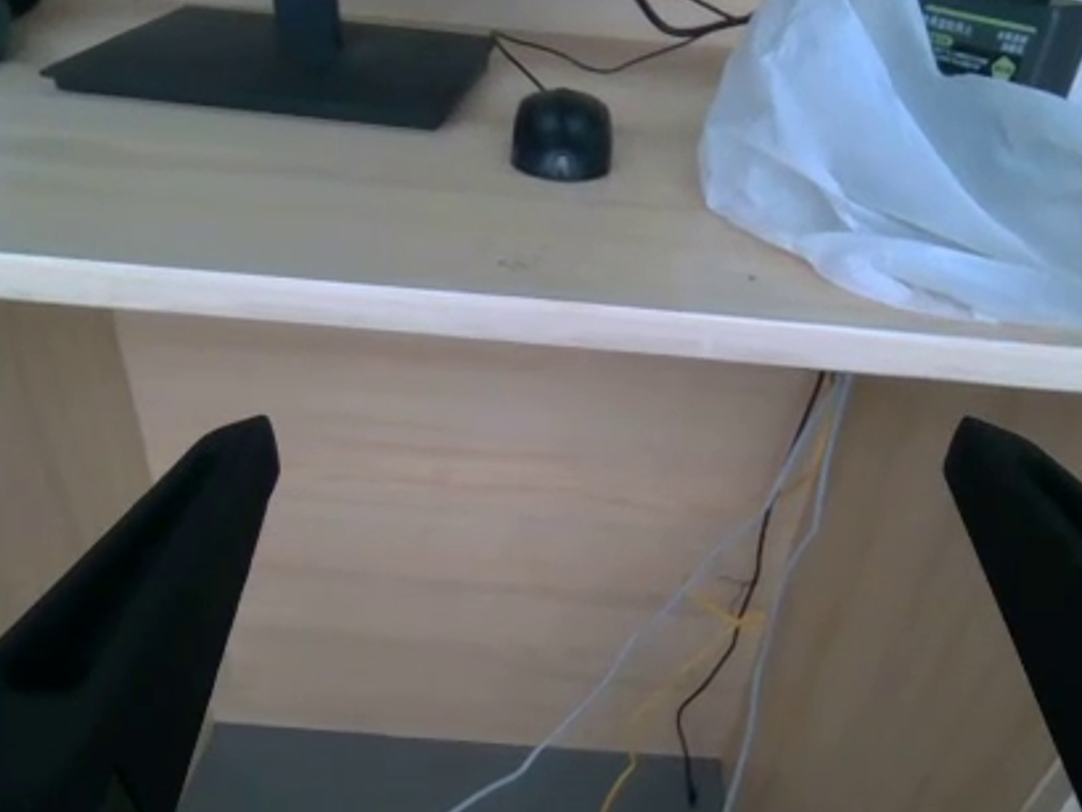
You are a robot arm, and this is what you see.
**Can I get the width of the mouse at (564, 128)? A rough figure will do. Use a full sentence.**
The real-world width of the mouse at (564, 128) is close to 0.05 m.

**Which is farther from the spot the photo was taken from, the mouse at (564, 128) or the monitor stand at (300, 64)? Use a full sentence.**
Ranking the mouse at (564, 128) and the monitor stand at (300, 64) by depth, the farther comes out as the monitor stand.

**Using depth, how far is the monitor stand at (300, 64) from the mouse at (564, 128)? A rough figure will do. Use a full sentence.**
The actual distance between the monitor stand at (300, 64) and the mouse at (564, 128) is close to 0.20 m.

